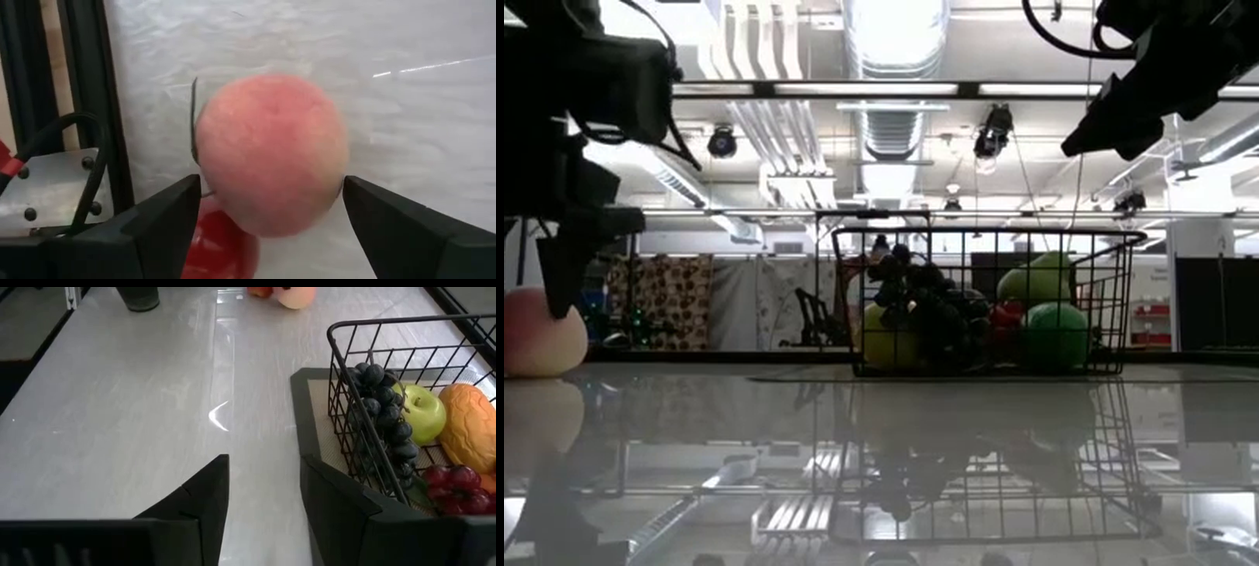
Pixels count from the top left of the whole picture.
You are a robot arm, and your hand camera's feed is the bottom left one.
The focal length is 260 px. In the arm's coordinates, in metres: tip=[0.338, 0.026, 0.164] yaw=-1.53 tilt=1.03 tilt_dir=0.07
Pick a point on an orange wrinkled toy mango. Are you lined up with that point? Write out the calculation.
Orange wrinkled toy mango: pixel (469, 438)
Going straight down, the gripper lands at: (265, 553)
Error right in the image ≈ 0.208 m
Error up in the image ≈ 0.095 m
Image right, in the arm's axes = (cos(yaw), sin(yaw)) = (cos(-1.53), sin(-1.53)) = (0.041, -0.999)
Image up, in the arm's axes = (-sin(yaw), cos(yaw)) = (0.999, 0.041)
Move = error right × image right + error up × image up = 0.208 × (0.041, -0.999) + 0.095 × (0.999, 0.041) = (0.103, -0.204) m
Target = tip + move = (0.338, 0.026) + (0.103, -0.204) = (0.441, -0.178) m
Distance to move = √(0.103² + (-0.204)²) = 0.229 m
Lined up (within 0.02 m)? 0.229 ≥ 0.02, so no
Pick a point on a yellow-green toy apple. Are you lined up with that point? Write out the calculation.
Yellow-green toy apple: pixel (422, 415)
Going straight down, the gripper lands at: (265, 553)
Error right in the image ≈ 0.161 m
Error up in the image ≈ 0.113 m
Image right, in the arm's axes = (cos(yaw), sin(yaw)) = (cos(-1.53), sin(-1.53)) = (0.041, -0.999)
Image up, in the arm's axes = (-sin(yaw), cos(yaw)) = (0.999, 0.041)
Move = error right × image right + error up × image up = 0.161 × (0.041, -0.999) + 0.113 × (0.999, 0.041) = (0.119, -0.156) m
Target = tip + move = (0.338, 0.026) + (0.119, -0.156) = (0.457, -0.130) m
Distance to move = √(0.119² + (-0.156)²) = 0.196 m
Lined up (within 0.02 m)? 0.196 ≥ 0.02, so no
